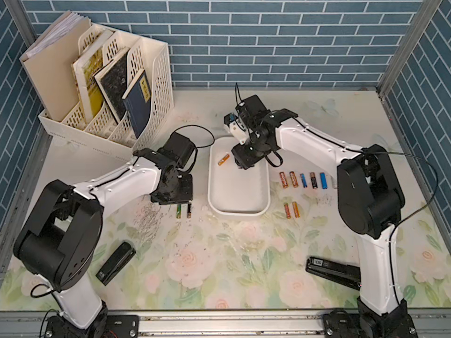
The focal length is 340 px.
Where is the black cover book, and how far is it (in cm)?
(111, 81), 99.3 cm
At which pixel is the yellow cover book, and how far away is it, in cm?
(84, 68), 91.6 cm
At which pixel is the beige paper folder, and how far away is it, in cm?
(47, 62), 90.4 cm
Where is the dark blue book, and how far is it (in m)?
(137, 103), 0.996 m
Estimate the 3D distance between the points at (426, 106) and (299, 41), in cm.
42.8
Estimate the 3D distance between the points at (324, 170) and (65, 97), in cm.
75.3
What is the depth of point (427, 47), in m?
1.043
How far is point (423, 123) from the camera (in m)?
1.054
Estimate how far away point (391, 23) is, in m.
1.070
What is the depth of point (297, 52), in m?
1.152
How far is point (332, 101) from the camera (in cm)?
121.0
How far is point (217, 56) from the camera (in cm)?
116.0
